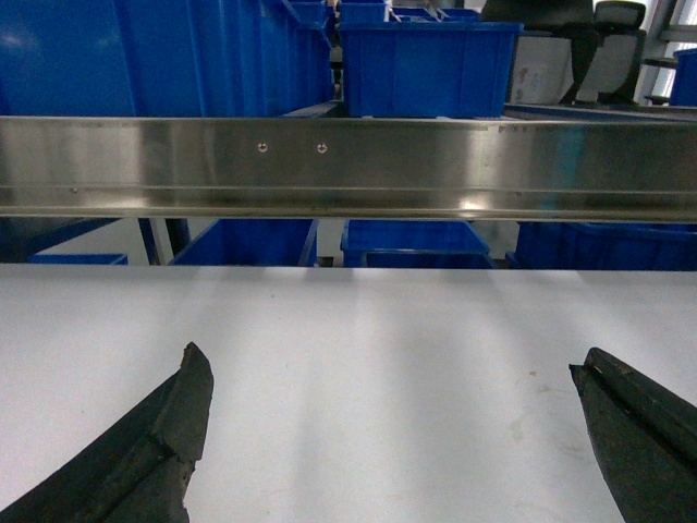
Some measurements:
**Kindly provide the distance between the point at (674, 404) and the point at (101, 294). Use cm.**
52.7

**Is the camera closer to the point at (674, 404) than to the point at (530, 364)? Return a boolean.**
true

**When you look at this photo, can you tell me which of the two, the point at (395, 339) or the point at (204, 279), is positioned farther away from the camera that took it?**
point at (204, 279)

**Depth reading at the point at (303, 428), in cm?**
33.2

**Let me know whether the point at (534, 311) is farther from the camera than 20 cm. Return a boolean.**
true

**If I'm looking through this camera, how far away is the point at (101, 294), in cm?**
48.0

